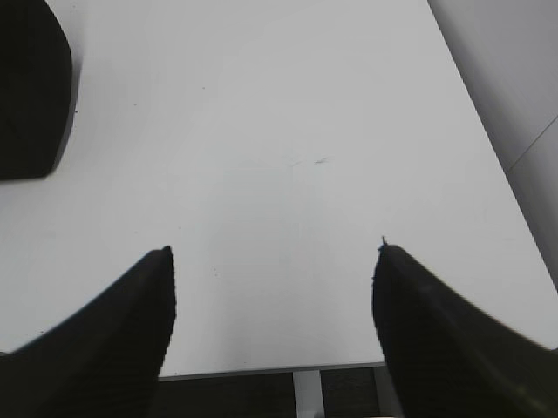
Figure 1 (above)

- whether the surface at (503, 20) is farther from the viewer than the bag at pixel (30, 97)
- Yes.
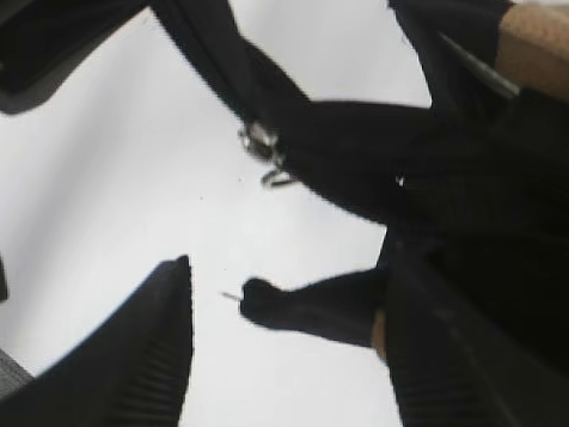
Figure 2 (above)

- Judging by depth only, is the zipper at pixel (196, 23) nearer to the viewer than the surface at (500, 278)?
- Yes.
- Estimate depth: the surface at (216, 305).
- Roughly 368 mm.
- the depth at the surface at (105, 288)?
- Roughly 407 mm.
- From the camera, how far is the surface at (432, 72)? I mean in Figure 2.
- Roughly 154 mm.
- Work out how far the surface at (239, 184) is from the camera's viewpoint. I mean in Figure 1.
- Roughly 376 mm.
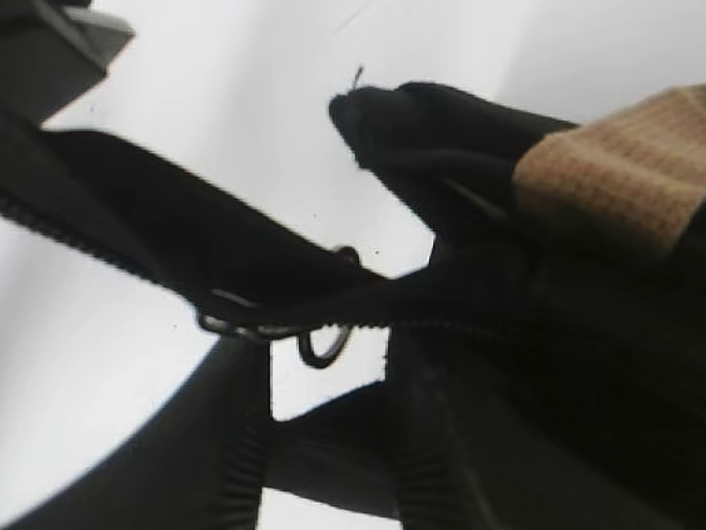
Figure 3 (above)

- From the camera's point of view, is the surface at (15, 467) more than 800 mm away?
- No.
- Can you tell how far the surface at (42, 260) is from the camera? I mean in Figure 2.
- Roughly 434 mm.
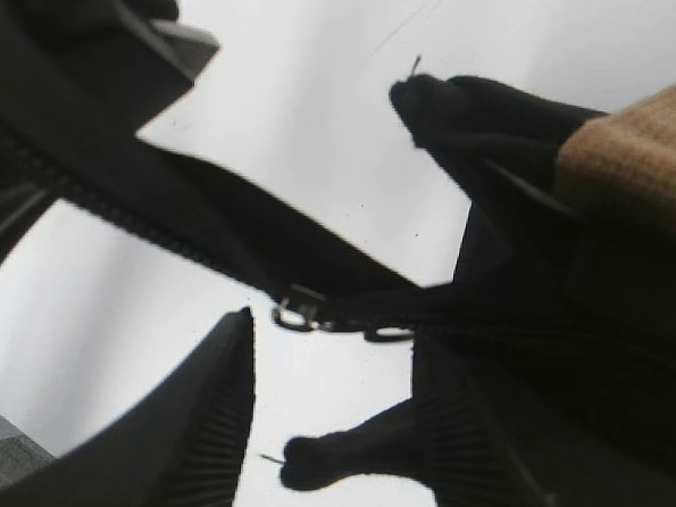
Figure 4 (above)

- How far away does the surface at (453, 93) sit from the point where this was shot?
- Roughly 109 mm.
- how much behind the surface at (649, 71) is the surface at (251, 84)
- Roughly 97 mm.
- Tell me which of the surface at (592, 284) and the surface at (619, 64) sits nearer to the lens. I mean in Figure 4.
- The surface at (592, 284).
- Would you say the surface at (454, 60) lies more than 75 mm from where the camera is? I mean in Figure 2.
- Yes.
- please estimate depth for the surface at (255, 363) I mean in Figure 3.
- Roughly 99 mm.
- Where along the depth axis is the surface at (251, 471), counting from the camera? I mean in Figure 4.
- Roughly 342 mm.
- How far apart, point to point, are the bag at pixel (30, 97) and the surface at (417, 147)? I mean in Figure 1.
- Roughly 335 mm.
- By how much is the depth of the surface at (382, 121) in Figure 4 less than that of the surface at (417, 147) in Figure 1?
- 105 mm.
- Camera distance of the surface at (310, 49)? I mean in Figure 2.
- Roughly 346 mm.
